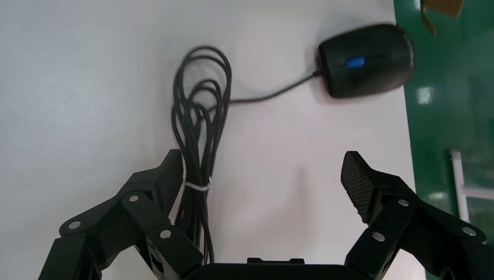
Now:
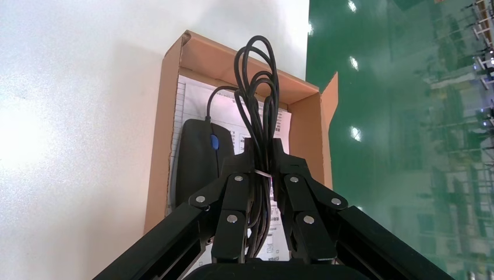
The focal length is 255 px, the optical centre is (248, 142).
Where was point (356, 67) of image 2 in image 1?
out of view
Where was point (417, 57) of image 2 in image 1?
out of view
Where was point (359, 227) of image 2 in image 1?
on the gripper
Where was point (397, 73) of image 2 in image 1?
out of view
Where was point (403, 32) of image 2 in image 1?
out of view
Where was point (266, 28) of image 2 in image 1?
out of view
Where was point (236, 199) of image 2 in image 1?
on the gripper
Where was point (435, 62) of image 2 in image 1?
out of view
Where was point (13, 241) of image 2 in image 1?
out of view
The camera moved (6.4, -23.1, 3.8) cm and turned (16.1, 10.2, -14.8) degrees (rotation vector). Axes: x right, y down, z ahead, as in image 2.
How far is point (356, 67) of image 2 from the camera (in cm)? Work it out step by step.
In image 1: out of view, so can't triangulate
Depth ≈ 188.7 cm
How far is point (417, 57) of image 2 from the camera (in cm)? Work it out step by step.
In image 1: out of view, so can't triangulate
Depth ≈ 261.9 cm
